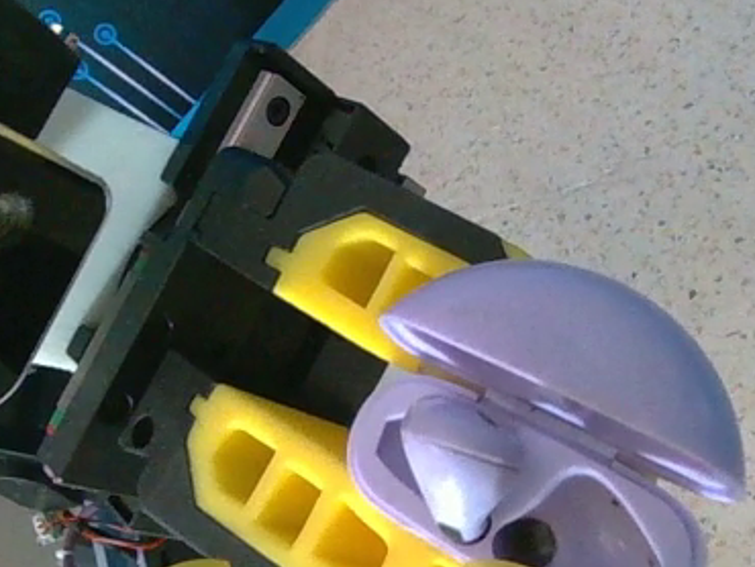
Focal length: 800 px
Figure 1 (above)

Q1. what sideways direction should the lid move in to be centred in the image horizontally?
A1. left

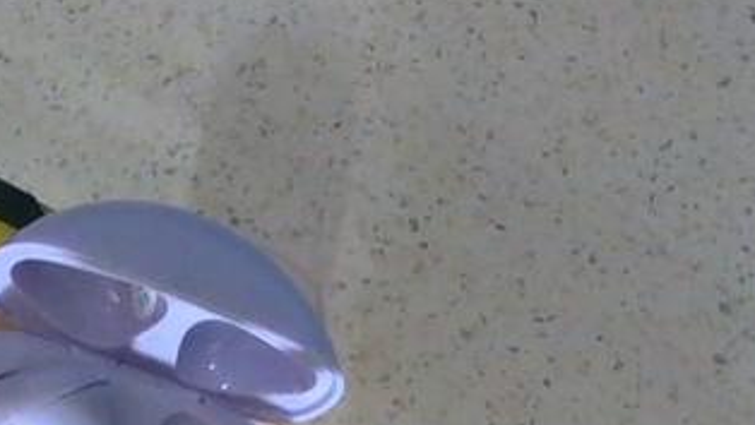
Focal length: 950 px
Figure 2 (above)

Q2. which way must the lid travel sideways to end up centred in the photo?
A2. right

